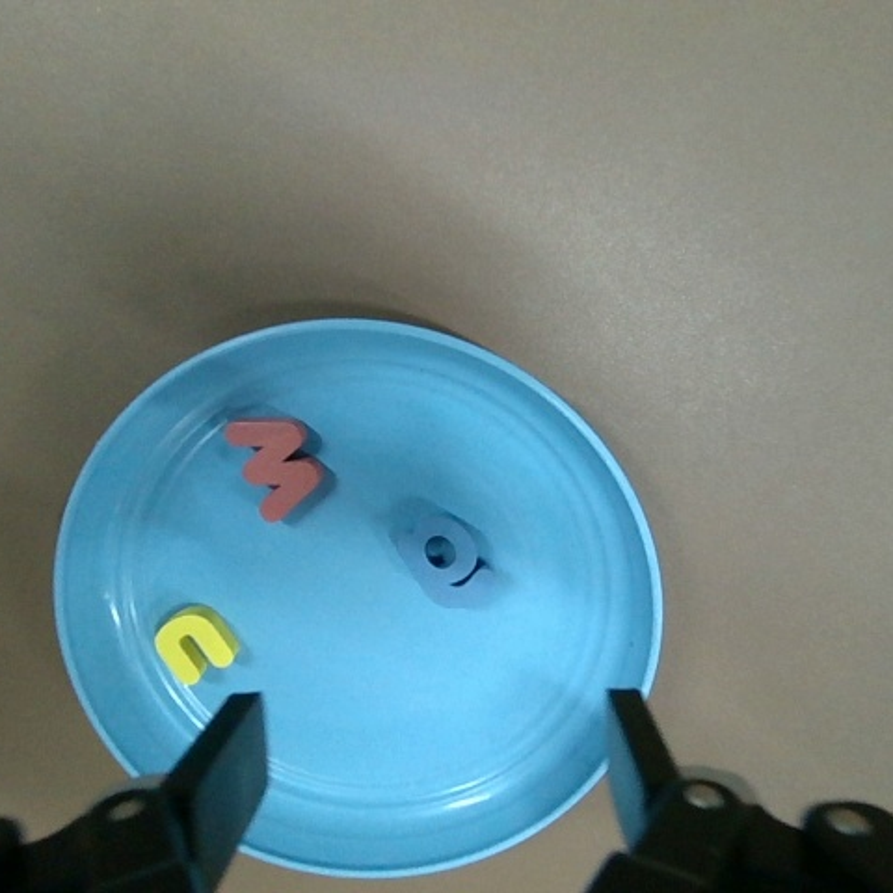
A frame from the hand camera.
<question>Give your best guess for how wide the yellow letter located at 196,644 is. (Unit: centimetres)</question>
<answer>2.5 centimetres.</answer>
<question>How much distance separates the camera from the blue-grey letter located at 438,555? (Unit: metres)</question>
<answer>0.246 metres.</answer>
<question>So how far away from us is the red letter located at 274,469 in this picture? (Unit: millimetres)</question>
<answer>235 millimetres.</answer>
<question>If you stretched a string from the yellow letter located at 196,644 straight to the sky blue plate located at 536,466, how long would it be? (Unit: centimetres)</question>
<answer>13.6 centimetres.</answer>
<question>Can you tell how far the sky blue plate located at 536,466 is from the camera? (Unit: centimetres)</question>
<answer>23.6 centimetres.</answer>
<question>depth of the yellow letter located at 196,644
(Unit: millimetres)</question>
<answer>253 millimetres.</answer>
